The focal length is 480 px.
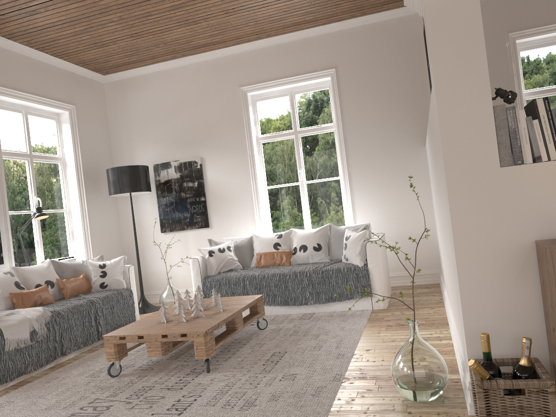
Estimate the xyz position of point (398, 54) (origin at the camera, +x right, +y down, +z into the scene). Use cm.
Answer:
(136, -174, 544)

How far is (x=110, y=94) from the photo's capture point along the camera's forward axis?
21.4ft

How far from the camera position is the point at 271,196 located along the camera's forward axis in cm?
612

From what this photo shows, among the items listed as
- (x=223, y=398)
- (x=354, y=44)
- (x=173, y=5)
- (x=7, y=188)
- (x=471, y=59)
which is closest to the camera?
(x=471, y=59)

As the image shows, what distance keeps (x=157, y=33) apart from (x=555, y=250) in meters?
4.70

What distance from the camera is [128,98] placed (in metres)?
6.44

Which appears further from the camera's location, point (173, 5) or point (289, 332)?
point (173, 5)

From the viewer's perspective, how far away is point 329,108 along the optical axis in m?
5.88

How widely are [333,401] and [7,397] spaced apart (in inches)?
86.1

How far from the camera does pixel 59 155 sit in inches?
230

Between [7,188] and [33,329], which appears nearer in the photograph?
[33,329]

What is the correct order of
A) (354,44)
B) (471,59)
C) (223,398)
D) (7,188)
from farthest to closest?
(354,44)
(7,188)
(223,398)
(471,59)

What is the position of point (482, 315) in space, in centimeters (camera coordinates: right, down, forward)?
(91, 48, 215)

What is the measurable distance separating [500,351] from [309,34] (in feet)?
14.8

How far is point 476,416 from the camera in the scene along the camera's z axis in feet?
6.76

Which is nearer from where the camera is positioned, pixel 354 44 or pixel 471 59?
pixel 471 59

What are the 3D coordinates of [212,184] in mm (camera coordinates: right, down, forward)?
(-833, -307, 6127)

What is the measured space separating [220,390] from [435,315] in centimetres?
200

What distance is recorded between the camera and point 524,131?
2088 millimetres

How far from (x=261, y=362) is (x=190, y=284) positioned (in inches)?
125

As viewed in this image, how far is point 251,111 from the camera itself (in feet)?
19.9

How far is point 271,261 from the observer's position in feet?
16.5

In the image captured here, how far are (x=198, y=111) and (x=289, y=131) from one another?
1.20 metres
